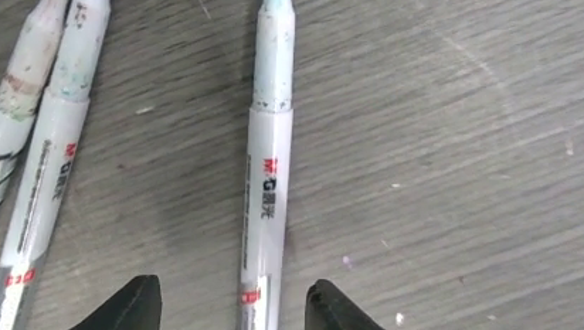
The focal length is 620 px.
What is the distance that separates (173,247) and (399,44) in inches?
2.94

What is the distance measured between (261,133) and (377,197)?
3.6cm

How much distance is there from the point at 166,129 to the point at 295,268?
0.051 m

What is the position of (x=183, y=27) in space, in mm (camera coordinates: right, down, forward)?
(-24, -30, 137)

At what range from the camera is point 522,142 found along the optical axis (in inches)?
6.15

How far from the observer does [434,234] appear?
0.538 feet

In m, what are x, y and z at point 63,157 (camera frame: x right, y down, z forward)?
(-0.053, -0.002, 0.137)

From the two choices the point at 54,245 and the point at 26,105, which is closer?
the point at 26,105

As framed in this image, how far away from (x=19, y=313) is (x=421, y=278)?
108 millimetres

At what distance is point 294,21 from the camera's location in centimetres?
13.6

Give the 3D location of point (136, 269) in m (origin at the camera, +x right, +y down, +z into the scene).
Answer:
(-0.042, 0.028, 0.159)

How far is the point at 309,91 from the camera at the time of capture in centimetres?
14.6

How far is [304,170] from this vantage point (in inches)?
6.04

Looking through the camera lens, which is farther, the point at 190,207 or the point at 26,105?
the point at 190,207

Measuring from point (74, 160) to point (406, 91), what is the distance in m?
0.081

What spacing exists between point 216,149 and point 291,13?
0.037 metres

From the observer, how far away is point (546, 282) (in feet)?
0.569

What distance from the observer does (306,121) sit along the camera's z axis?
0.149 meters

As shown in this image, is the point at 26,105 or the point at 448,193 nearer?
the point at 26,105

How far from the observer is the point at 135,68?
140 mm

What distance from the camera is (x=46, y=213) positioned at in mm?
142
